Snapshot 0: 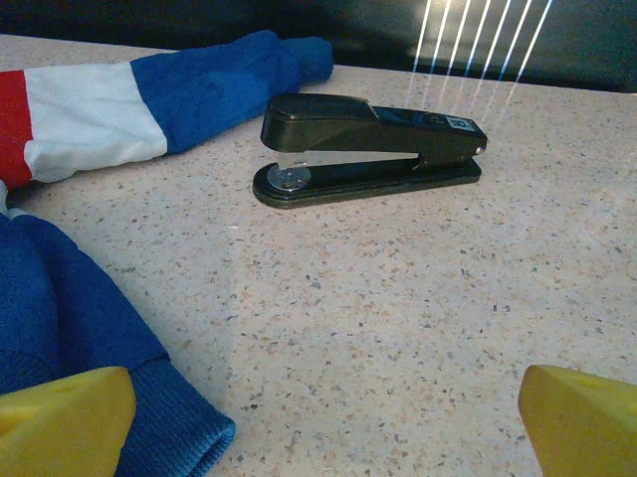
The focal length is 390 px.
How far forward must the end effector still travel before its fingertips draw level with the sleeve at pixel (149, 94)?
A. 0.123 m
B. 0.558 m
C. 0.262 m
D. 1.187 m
C.
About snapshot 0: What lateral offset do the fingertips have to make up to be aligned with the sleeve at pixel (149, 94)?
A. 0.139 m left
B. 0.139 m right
A.
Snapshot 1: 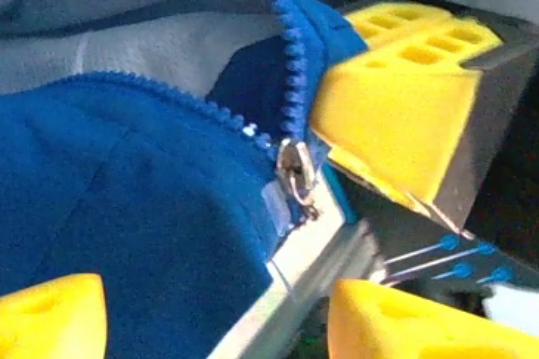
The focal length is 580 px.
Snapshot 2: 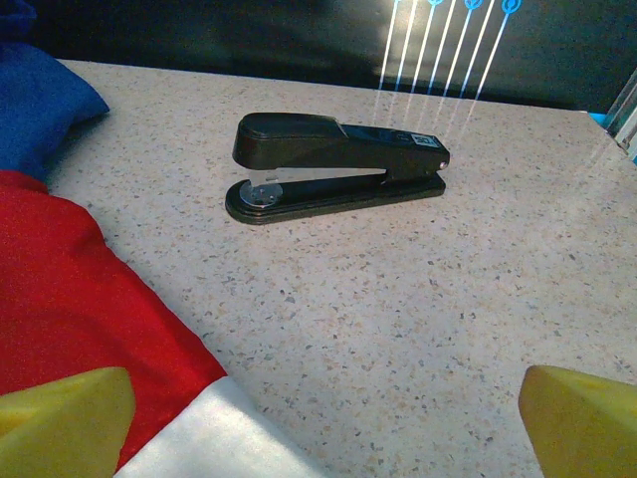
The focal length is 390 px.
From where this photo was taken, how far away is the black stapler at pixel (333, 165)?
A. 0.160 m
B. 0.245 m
B.
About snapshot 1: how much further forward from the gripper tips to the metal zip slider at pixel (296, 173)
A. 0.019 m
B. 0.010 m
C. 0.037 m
C.
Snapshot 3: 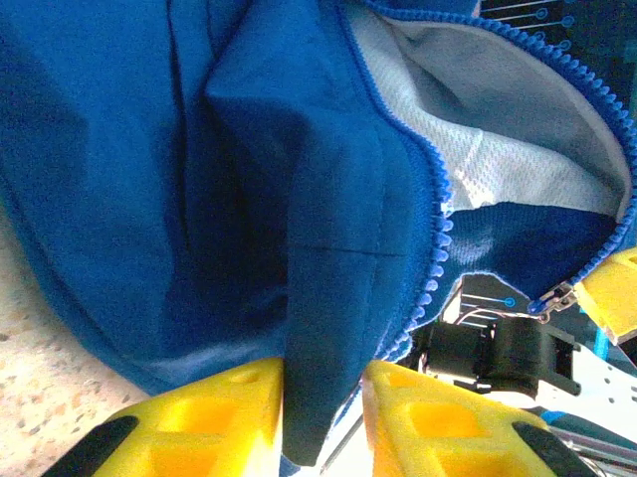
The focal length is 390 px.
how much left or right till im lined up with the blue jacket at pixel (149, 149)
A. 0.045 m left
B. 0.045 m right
A.
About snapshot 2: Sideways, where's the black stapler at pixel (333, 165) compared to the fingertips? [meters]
0.007 m right.
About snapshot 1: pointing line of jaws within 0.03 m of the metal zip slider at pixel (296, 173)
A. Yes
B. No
A.
